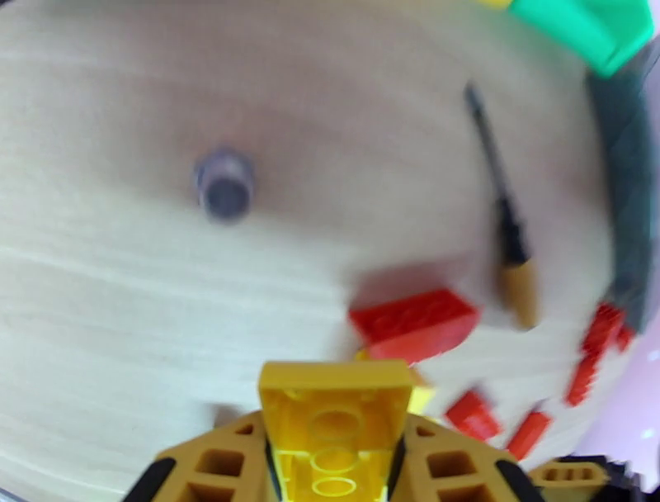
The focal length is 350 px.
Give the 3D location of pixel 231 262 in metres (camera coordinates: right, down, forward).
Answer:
(-0.044, 0.002, 0.148)

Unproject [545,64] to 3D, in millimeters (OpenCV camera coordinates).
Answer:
(142, -128, 167)

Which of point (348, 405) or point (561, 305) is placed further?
point (561, 305)

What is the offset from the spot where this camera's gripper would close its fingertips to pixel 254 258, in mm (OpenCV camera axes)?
(-37, -48, 61)

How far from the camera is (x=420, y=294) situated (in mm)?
188

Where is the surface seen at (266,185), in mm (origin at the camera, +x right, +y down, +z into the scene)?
(-28, -30, 142)

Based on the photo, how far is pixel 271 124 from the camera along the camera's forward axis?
0.134m

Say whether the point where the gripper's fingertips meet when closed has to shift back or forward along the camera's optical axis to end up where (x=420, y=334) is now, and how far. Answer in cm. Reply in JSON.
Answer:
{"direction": "forward", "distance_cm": 6.6}

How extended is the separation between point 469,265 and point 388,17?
143 millimetres

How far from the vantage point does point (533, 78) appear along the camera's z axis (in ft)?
0.548

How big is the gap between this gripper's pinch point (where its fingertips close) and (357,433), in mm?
25

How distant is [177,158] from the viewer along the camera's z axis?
126 millimetres

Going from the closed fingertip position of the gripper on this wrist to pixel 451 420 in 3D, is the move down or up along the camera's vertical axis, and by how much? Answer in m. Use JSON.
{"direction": "down", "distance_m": 0.075}

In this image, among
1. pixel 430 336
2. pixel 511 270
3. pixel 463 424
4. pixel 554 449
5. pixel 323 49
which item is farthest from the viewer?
pixel 554 449

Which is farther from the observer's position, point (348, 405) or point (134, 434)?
point (134, 434)

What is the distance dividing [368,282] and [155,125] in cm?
12.4

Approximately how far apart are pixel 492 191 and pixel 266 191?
0.127 meters

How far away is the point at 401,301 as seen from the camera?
18.4cm

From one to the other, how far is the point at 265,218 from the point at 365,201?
0.047m

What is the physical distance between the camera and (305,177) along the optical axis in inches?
5.76

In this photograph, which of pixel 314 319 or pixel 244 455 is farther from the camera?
pixel 314 319

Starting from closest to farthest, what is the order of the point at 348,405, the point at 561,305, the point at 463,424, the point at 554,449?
1. the point at 348,405
2. the point at 463,424
3. the point at 561,305
4. the point at 554,449

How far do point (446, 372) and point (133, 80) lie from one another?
9.72 inches

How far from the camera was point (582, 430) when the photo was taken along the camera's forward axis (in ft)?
1.531

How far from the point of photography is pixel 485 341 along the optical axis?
0.224 metres

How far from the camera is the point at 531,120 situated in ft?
0.579
